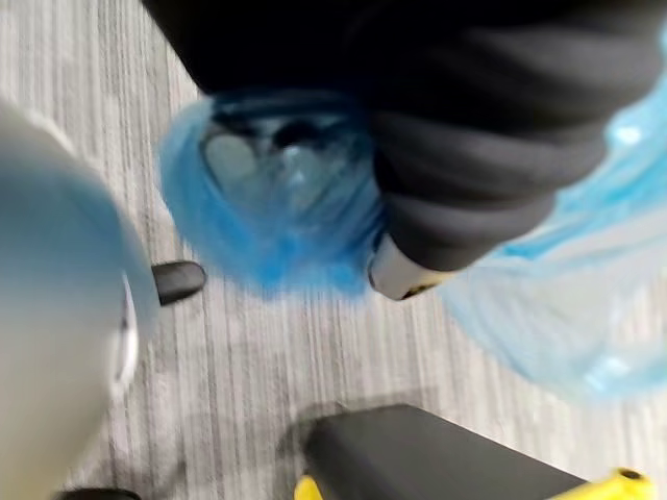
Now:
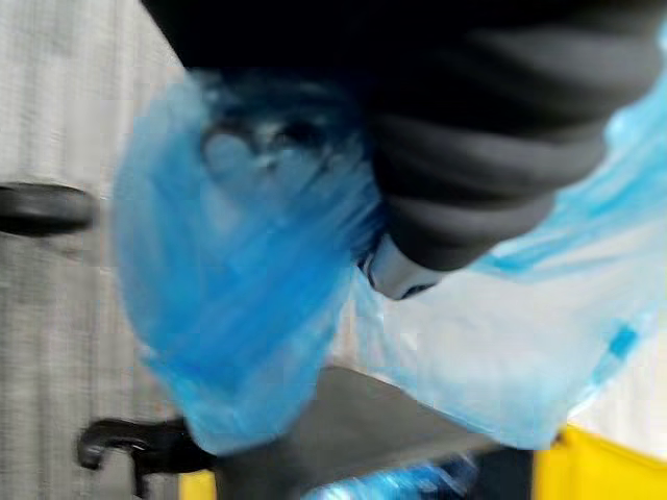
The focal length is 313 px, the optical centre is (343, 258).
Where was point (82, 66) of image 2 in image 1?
hidden
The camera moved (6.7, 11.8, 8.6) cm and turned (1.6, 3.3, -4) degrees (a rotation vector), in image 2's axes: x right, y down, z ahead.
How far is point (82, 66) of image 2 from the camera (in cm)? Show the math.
Match in image 1: hidden, so can't triangulate
Depth by eye: about 48.0 cm
